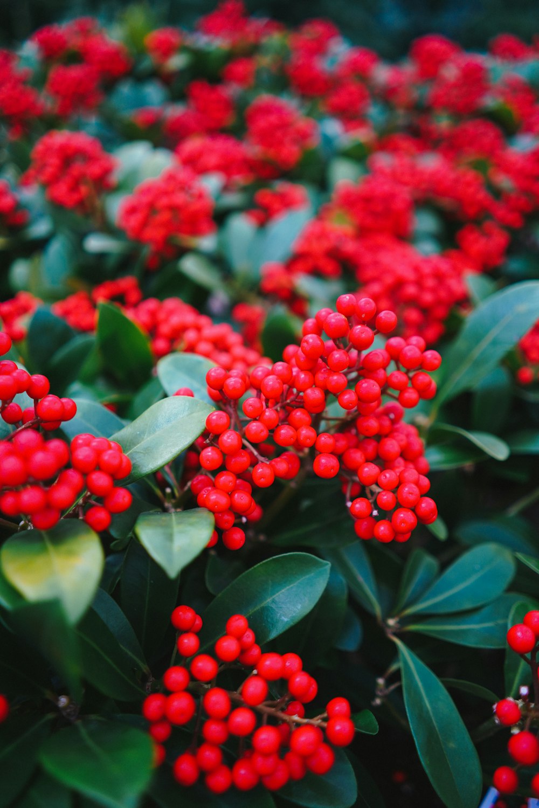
* **camera-nearest of the green leaf at (269,596) and the point at (44,621):** The point at (44,621).
* **the dense berry bunch at (317,433) camera range:** 9.0 inches.
* **the green leaf at (269,596) to the dense berry bunch at (317,433) straight line:** 2.3 inches.
* **the point at (194,579)-the point at (56,604) closer to camera:** The point at (56,604).
* **the point at (268,538) depth estimate:** 10.2 inches.
* **straight-line distance the point at (194,579) to the point at (56,604):** 3.9 inches.
* **the point at (44,621) → the point at (268,538) length:** 4.6 inches.
